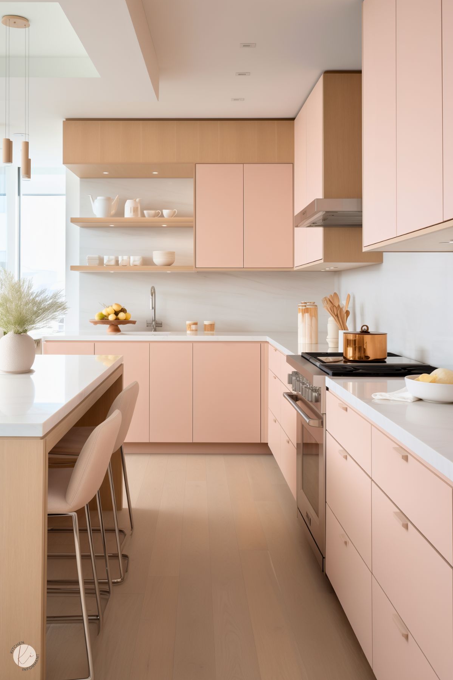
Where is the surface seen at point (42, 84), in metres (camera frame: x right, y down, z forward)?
(-1.20, -1.66, 3.60)

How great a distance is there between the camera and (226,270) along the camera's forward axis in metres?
4.56

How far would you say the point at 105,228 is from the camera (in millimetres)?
4957

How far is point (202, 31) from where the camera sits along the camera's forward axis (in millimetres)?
2994

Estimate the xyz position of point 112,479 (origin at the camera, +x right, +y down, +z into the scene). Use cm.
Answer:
(-51, 63, 249)

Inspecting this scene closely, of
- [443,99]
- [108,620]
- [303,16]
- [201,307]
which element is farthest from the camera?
[201,307]

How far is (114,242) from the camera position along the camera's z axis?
4969mm

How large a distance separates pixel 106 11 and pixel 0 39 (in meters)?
1.21

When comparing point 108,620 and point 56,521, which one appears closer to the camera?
point 108,620

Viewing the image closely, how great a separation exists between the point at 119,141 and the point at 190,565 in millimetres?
3265

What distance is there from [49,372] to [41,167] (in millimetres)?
3650

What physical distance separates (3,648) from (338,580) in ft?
3.91

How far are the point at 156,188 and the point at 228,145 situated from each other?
82cm

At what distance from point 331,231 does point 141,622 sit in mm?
2469

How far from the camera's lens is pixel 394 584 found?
1455 mm

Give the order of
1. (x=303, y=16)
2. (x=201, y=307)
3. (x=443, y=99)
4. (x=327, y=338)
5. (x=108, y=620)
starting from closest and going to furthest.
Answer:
(x=443, y=99) < (x=108, y=620) < (x=303, y=16) < (x=327, y=338) < (x=201, y=307)

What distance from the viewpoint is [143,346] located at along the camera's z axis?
435 cm

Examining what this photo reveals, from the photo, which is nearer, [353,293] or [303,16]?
[303,16]

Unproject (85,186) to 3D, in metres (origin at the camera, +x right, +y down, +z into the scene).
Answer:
(-1.26, -1.36, 4.93)

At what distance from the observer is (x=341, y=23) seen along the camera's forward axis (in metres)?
2.92

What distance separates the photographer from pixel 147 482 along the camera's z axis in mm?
3743

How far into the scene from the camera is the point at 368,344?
2.69 m
